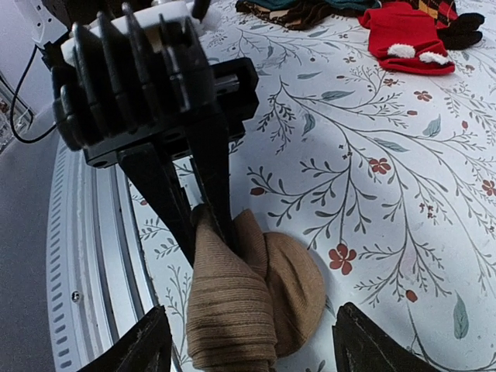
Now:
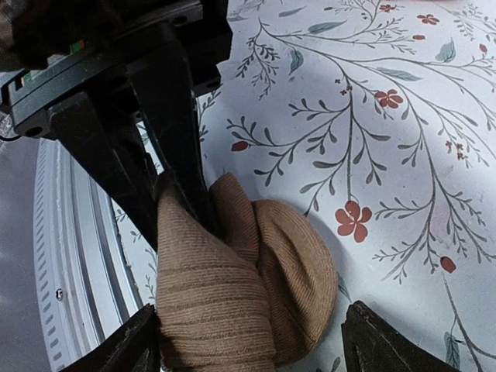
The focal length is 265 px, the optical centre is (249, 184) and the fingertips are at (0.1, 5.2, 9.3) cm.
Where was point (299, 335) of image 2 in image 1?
[294, 334]
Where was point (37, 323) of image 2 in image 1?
[44, 320]
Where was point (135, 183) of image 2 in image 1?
[182, 213]
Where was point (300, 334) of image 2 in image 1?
[294, 333]
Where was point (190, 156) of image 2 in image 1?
[224, 197]
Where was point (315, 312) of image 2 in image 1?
[307, 316]
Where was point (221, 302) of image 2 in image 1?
[241, 301]
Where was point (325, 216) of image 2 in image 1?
[321, 253]
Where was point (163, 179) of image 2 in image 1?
[199, 210]
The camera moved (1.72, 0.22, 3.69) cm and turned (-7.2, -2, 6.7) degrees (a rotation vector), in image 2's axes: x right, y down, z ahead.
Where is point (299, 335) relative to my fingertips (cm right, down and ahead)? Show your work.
In image 1: (294, 334)
Lens distortion: too large to triangulate
Estimated depth ≈ 9.2 cm
Right of the camera ≈ 2.0 cm
Down from the camera ≈ 6.0 cm
From the fingertips = (right, down, depth) - fingertips = (2.0, 6.0, 9.2) - (0.1, 5.2, 9.3) = (1.9, 0.8, -0.1) cm
Between the fingers? yes
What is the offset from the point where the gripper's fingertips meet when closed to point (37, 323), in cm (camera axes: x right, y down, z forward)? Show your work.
In image 1: (44, 320)
Lens distortion: too large to triangulate
Estimated depth ≈ 16.4 cm
Right of the camera ≈ -19.4 cm
Down from the camera ≈ 12.7 cm
From the fingertips = (right, down, depth) - fingertips = (-19.4, 12.7, 16.4) - (0.1, 5.2, 9.3) = (-19.5, 7.5, 7.1) cm
Between the fingers? no
